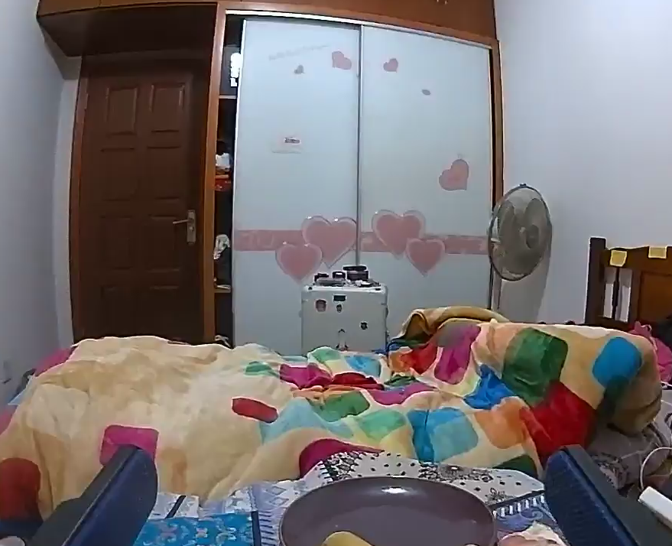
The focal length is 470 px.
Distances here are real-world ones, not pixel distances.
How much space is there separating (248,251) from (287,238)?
8.04 inches

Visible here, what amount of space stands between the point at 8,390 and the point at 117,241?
3.785 ft

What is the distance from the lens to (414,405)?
0.820 metres

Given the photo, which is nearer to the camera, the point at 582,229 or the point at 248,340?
the point at 582,229

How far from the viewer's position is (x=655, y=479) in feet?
2.346

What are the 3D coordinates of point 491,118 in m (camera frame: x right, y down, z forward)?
(0.870, -0.887, 2.465)

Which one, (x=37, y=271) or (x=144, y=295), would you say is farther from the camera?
(x=144, y=295)

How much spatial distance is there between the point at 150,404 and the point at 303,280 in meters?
1.569

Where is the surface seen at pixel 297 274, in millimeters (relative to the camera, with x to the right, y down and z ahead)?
(-186, 4, 2295)

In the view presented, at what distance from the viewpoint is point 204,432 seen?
678mm

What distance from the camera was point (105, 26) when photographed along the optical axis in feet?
7.044

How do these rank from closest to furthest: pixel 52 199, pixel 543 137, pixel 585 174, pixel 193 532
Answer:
pixel 193 532 → pixel 585 174 → pixel 543 137 → pixel 52 199

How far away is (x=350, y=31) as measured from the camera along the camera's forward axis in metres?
2.276

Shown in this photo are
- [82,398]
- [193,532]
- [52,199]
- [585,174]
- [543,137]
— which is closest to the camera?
[193,532]

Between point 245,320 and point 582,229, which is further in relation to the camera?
point 245,320

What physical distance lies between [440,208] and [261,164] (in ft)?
3.107

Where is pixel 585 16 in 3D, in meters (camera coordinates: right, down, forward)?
(1.102, -1.189, 1.673)

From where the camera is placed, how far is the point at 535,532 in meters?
0.345

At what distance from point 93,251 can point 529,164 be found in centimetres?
253.6

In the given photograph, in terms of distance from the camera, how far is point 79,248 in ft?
8.520

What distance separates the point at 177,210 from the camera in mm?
2713

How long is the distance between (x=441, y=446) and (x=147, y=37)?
270.5 centimetres

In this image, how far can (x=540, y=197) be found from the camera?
197.6 cm
